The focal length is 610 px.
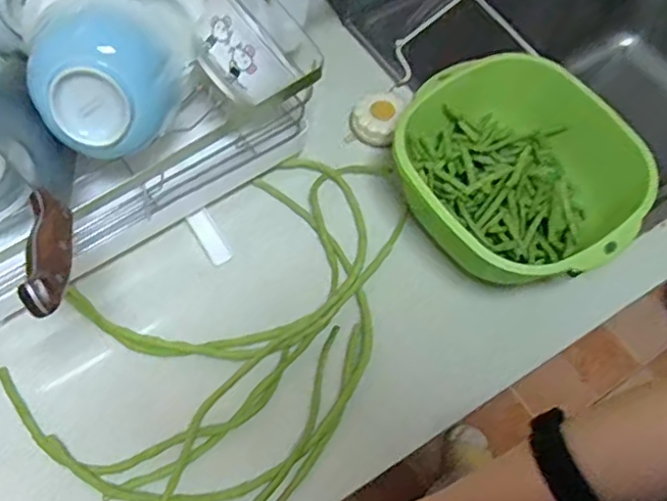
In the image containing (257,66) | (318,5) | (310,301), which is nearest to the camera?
(257,66)

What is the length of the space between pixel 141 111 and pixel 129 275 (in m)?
0.171

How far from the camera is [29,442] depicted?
50.7cm

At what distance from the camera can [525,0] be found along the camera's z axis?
1066mm

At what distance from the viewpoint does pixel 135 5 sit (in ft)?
1.755

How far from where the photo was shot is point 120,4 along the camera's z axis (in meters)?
0.519

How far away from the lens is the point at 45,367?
0.551 meters

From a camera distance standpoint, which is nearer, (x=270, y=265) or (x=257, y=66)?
(x=257, y=66)

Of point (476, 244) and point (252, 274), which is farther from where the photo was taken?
point (252, 274)

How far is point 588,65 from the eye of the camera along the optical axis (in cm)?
113.2

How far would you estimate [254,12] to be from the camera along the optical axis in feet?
2.188

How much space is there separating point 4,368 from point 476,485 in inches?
17.18

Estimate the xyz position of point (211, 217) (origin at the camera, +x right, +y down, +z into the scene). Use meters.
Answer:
(-0.131, -0.031, 0.640)

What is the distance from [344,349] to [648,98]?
2.634 feet

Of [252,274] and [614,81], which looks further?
[614,81]

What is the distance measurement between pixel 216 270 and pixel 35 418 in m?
0.232

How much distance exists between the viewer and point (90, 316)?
57.9 cm

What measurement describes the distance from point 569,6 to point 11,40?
0.848m

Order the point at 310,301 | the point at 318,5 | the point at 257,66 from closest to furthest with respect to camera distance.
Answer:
1. the point at 257,66
2. the point at 310,301
3. the point at 318,5

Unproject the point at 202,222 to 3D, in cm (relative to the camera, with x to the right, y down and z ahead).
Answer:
(-14.0, -2.6, 63.6)

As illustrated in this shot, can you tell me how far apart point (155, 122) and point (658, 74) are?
0.872 m

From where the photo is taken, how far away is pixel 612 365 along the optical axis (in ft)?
4.572

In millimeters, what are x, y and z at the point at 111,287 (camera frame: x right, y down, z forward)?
(-228, 40, 599)
